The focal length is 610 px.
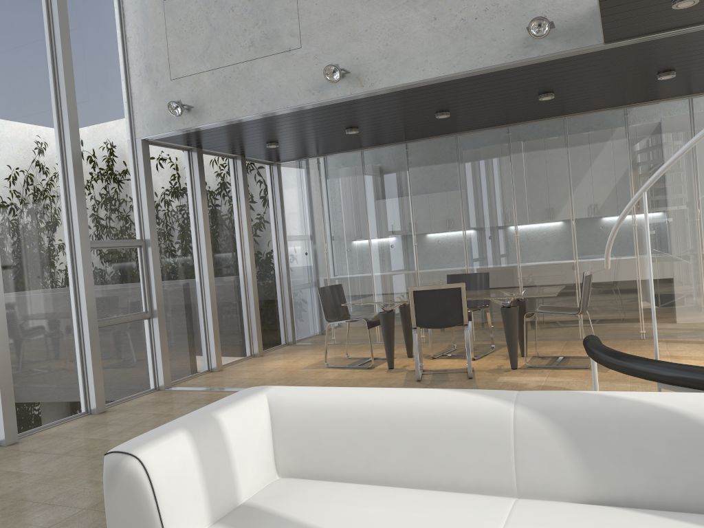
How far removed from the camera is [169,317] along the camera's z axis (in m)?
6.82

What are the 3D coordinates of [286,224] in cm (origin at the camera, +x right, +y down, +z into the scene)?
(-97, -58, 898)

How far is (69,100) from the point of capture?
5651 mm

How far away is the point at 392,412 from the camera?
2.44 m

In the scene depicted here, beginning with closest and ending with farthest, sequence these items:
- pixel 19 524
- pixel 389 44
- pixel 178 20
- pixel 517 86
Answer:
pixel 19 524 → pixel 389 44 → pixel 517 86 → pixel 178 20

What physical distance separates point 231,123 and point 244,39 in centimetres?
81

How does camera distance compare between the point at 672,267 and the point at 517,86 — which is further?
the point at 672,267

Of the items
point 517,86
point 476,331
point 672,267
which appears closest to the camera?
point 517,86

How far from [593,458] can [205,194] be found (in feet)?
20.0

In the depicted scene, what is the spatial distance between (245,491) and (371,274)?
6139 mm

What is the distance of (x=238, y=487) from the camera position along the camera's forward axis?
238 centimetres

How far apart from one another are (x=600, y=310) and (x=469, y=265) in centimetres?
166

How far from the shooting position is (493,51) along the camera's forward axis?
16.1 ft

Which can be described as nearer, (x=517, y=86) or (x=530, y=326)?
(x=517, y=86)

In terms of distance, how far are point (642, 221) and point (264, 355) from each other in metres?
5.00

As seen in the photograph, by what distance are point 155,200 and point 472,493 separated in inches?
213

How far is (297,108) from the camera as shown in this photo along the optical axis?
18.7 feet

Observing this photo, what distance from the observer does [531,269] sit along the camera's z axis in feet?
24.7

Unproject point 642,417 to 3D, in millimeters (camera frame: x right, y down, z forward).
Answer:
(986, 522, 2070)

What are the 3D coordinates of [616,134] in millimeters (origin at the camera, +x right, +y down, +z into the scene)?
(3059, -1500, 7056)

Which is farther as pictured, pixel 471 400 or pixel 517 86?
pixel 517 86

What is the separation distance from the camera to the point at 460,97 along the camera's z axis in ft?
19.4

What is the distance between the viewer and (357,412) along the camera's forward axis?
2503 millimetres
